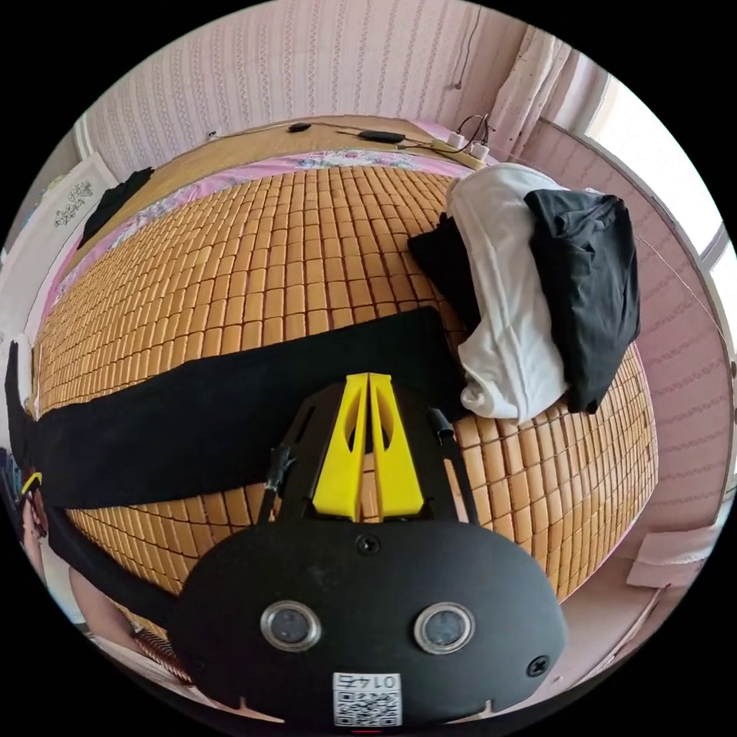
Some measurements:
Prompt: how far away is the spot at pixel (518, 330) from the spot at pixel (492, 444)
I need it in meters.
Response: 0.117

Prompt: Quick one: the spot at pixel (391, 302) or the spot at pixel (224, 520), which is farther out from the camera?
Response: spot at pixel (391, 302)

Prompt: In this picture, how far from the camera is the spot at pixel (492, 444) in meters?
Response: 0.196

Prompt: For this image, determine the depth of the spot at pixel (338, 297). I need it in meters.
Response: 0.240

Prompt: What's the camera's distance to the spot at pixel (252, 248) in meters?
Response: 0.261

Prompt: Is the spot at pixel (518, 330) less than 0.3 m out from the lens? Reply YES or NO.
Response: YES

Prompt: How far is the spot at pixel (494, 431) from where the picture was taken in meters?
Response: 0.200

